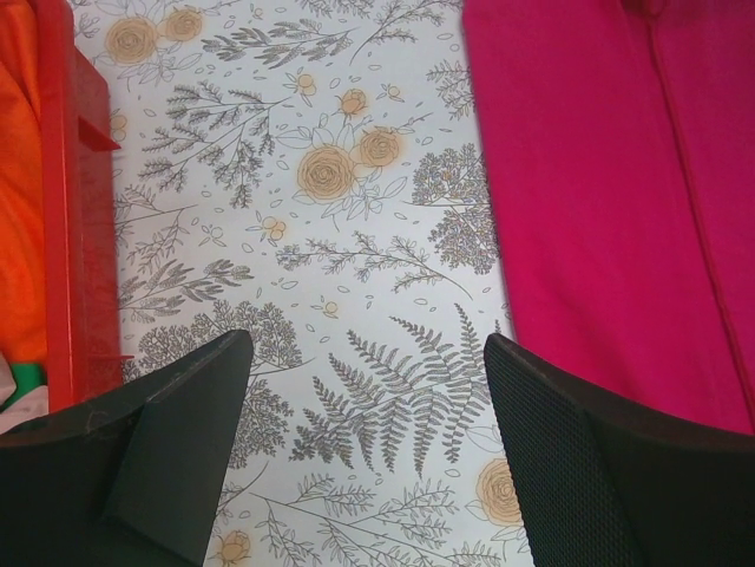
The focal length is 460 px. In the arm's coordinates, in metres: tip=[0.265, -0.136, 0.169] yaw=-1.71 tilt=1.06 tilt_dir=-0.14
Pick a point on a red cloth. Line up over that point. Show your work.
Red cloth: pixel (617, 105)
Going straight down, the gripper lands at: (368, 359)
Gap right in the picture ≈ 0.167 m
Gap up in the picture ≈ 0.169 m
Picture right, in the arm's axes = (cos(yaw), sin(yaw)) = (cos(-1.71), sin(-1.71)) = (-0.139, -0.990)
Picture up, in the arm's axes = (-sin(yaw), cos(yaw)) = (0.990, -0.139)
Move = gap right * picture right + gap up * picture up = 0.167 * (-0.139, -0.990) + 0.169 * (0.990, -0.139) = (0.144, -0.189) m
New position = tip + move = (0.265, -0.136) + (0.144, -0.189) = (0.409, -0.325) m
Length of the move = sqrt(0.144^2 + (-0.189)^2) = 0.238 m
Lined up already (within 0.02 m)? 0.238 >= 0.02, so no
